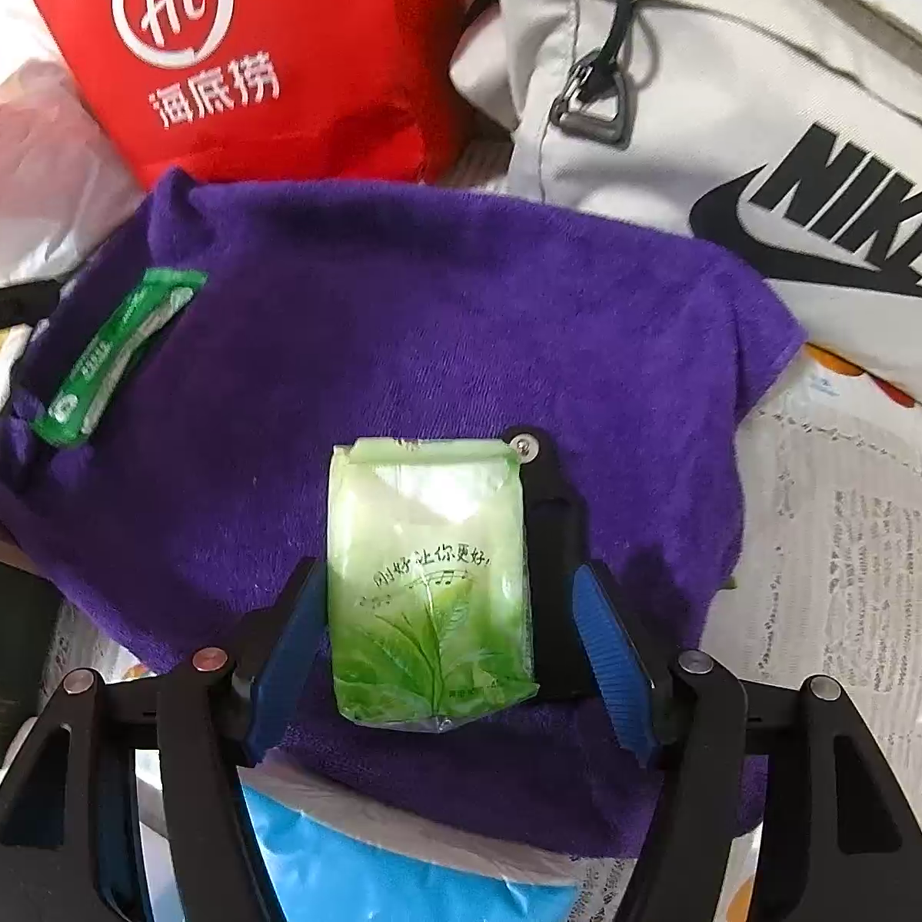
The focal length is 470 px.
How wide is the green tissue pack at <427, 573>, for grasping purposes in mm? Return JSON.
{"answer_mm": 48}

Straight-line distance, the green tissue pack at <427, 573> to the beige Nike bag at <710, 83> in mm? Return JSON.
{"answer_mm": 182}

distance from camera to the green tissue pack at <427, 573> in mm? Return JSON.
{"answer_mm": 112}

